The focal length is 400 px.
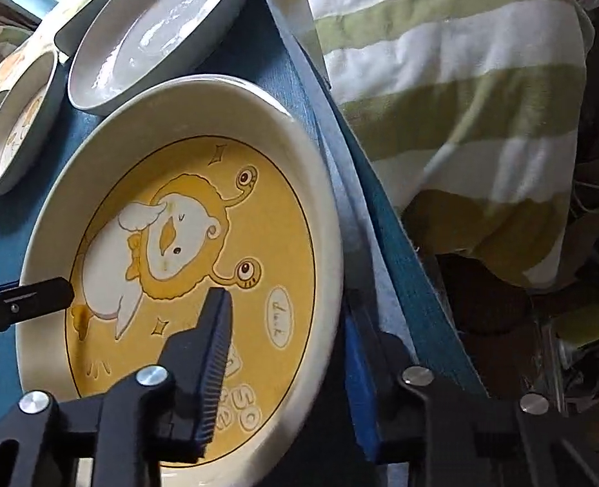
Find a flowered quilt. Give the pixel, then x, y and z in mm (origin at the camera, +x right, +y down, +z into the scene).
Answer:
(441, 6), at (167, -263, 370)

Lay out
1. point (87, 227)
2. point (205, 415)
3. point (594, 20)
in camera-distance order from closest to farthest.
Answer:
point (205, 415) → point (87, 227) → point (594, 20)

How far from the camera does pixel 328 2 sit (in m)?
0.458

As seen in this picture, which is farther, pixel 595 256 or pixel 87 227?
pixel 595 256

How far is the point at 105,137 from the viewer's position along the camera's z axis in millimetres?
196

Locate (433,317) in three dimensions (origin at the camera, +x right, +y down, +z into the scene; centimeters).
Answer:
(3.8, 2.2, 10.7)

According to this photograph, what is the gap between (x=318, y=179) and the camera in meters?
0.122

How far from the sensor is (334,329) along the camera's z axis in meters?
0.108

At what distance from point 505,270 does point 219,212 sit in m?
0.468

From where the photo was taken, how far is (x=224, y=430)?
5.61 inches

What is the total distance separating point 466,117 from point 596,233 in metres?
0.340

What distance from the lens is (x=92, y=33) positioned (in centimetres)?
27.3

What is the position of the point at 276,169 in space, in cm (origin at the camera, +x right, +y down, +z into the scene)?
(-0.9, -3.1, 16.4)

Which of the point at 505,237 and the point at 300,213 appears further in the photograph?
the point at 505,237

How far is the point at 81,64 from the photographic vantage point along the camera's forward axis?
0.878 feet

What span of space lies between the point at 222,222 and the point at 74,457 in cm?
12.2

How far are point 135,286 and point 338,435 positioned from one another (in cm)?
12.2

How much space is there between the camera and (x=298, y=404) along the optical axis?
106 millimetres
